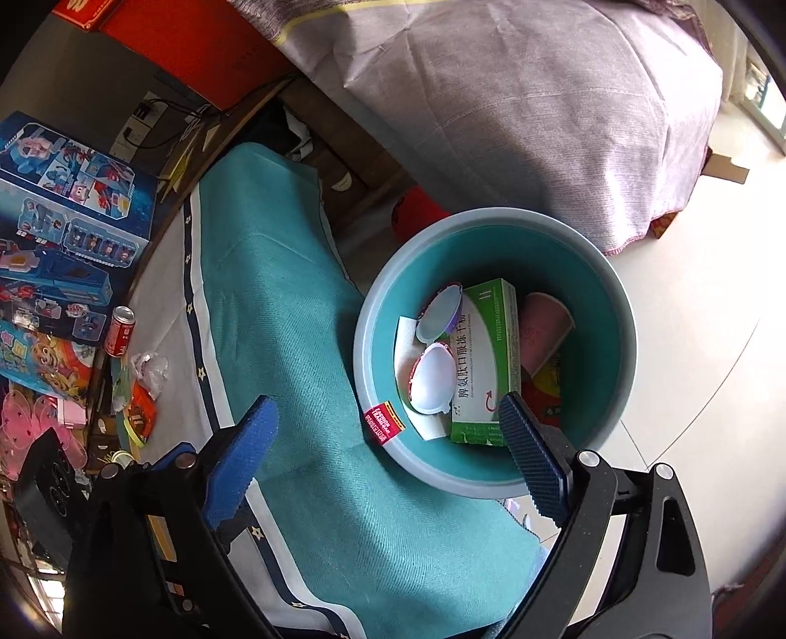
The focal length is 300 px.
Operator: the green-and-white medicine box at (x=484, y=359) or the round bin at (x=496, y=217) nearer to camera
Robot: the round bin
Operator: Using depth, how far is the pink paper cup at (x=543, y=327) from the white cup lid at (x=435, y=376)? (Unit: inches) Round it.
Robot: 5 inches
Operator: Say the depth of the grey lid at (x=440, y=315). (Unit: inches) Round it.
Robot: 12 inches
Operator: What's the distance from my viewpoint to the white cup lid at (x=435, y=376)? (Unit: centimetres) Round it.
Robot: 29 centimetres
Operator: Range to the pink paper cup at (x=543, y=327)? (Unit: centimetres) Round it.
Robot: 29 centimetres
